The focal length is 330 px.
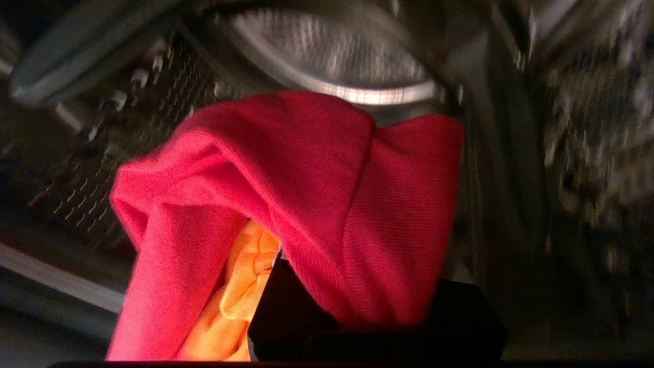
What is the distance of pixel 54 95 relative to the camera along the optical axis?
31.0cm

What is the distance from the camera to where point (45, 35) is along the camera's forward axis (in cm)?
28.3

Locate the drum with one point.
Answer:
(332, 56)

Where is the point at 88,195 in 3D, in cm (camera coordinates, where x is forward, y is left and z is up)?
(29.2, 21.3, -0.8)

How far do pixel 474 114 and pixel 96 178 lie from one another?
1.457 feet

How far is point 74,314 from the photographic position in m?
0.23

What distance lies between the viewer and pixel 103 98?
35.4 centimetres

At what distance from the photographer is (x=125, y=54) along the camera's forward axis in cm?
36.7

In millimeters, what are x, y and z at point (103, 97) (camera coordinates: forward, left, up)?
(354, 242, 96)

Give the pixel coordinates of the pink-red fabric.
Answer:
(317,179)

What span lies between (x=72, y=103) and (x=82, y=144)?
0.155ft

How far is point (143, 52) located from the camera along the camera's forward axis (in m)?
0.39

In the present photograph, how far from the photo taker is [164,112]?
16.02 inches

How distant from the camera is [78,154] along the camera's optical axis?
0.31m
